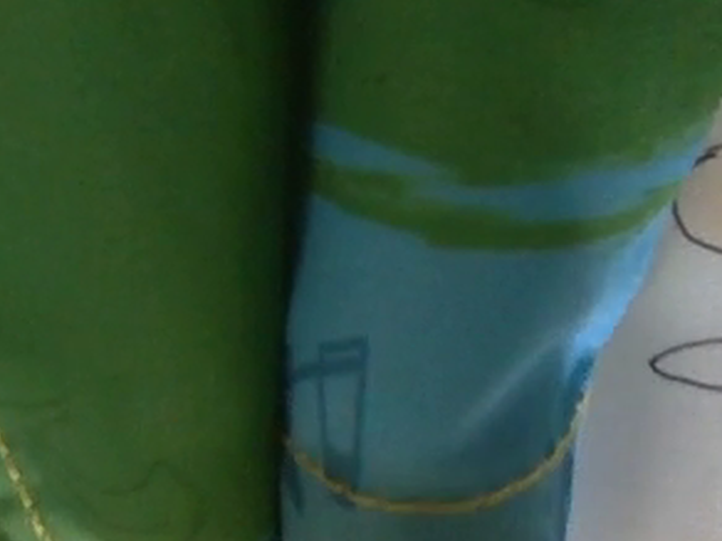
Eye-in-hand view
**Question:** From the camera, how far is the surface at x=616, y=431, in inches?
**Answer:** 3.1in

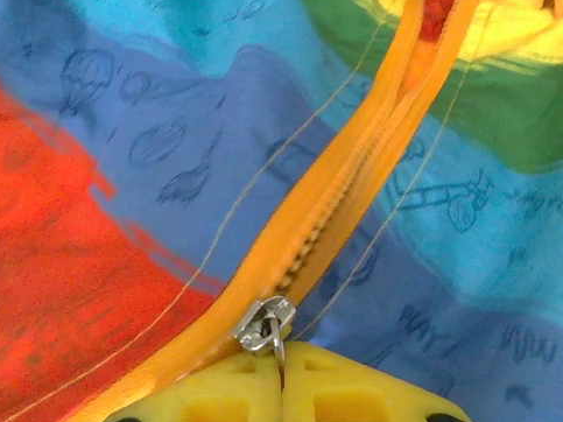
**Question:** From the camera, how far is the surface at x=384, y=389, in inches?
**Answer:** 2.8in

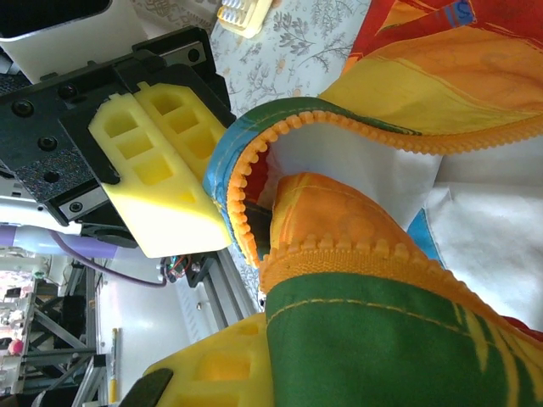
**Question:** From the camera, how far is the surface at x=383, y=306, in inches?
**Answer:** 2.4in

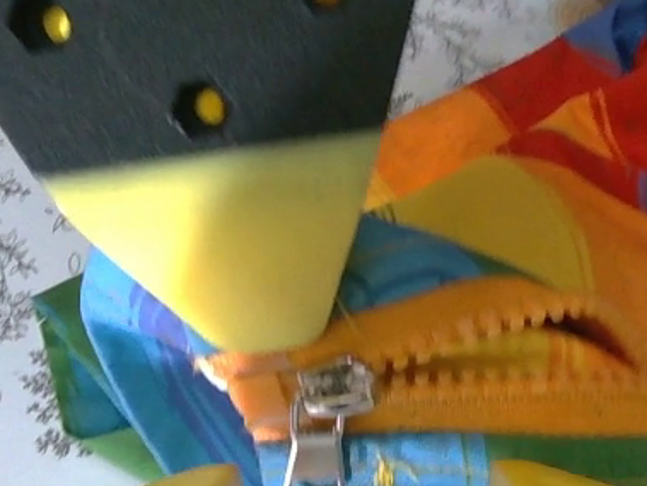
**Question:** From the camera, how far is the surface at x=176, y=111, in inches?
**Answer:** 2.6in

